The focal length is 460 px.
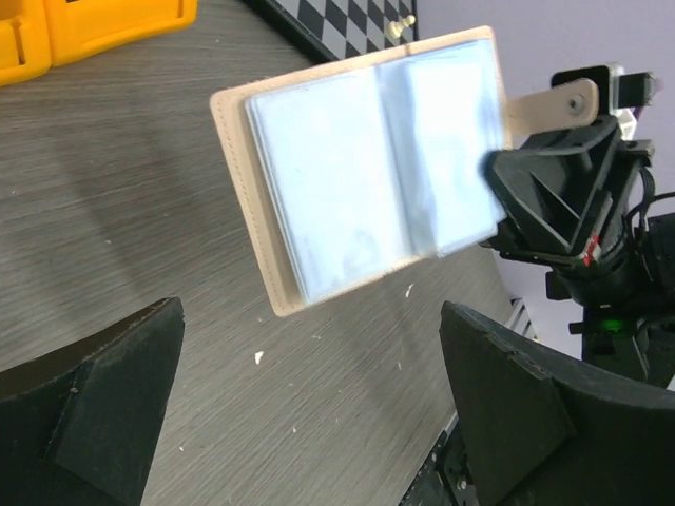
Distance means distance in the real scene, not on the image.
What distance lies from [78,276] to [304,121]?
0.156 meters

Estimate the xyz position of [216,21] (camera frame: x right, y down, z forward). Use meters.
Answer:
(-0.102, -0.195, 0.378)

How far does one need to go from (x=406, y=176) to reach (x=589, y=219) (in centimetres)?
13.1

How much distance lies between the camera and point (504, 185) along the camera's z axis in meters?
0.245

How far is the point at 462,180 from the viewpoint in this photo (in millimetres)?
236

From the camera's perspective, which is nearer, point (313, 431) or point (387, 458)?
point (313, 431)

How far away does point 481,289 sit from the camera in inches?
26.56

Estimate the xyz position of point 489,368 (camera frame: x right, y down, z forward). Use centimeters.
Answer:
(3.6, 2.7, 10.8)

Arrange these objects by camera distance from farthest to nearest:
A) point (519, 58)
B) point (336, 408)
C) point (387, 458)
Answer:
point (519, 58) > point (387, 458) > point (336, 408)

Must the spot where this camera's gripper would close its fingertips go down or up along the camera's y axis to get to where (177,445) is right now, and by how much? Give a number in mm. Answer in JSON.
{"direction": "down", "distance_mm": 97}

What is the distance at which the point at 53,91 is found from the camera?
0.258m

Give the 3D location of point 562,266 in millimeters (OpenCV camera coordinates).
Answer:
(138, 8, 285)

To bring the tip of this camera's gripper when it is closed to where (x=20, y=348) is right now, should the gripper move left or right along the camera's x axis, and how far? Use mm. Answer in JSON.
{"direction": "left", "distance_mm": 147}

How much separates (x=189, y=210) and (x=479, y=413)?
252 mm

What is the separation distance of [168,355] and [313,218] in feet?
0.304

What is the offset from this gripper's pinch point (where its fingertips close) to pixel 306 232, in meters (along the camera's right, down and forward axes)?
(-0.005, -0.028, 0.054)

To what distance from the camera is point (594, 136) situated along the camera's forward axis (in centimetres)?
28.3

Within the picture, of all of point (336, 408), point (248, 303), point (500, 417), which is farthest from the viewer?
point (336, 408)

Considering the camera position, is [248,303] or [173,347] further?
[248,303]

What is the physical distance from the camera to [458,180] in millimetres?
234

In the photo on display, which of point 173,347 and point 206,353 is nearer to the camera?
point 173,347

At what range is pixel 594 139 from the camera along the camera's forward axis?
0.280 metres

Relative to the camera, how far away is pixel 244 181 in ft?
0.626

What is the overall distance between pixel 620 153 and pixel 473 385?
9.72 inches

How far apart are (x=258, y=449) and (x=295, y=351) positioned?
0.256 ft

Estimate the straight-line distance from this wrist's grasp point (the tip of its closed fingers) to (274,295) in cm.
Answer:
6.2

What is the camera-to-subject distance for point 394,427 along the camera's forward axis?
435mm
